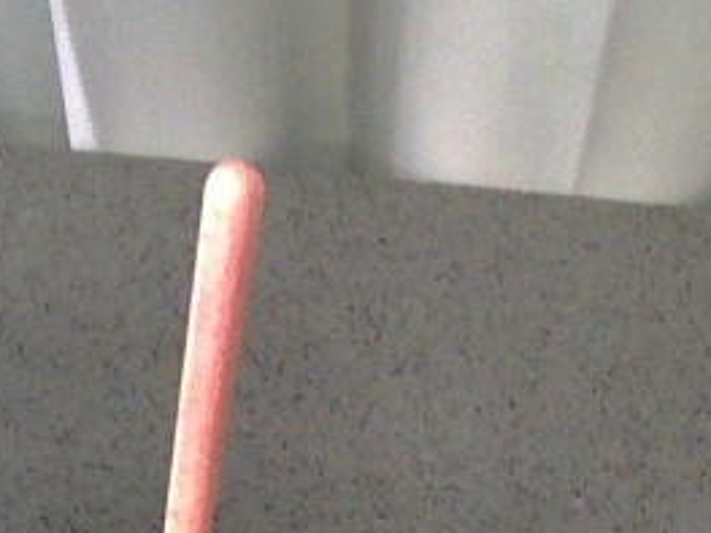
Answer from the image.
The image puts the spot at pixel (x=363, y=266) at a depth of 0.442 meters.
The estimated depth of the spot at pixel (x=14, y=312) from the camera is 0.420 meters.
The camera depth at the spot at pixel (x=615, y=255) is 0.451 meters.
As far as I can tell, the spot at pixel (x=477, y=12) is 0.422 meters from the camera.
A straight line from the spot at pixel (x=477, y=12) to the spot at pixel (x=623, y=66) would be 0.060 meters long.
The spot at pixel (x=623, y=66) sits 0.426 meters from the camera.
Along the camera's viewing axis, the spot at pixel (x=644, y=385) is 0.403 meters out.
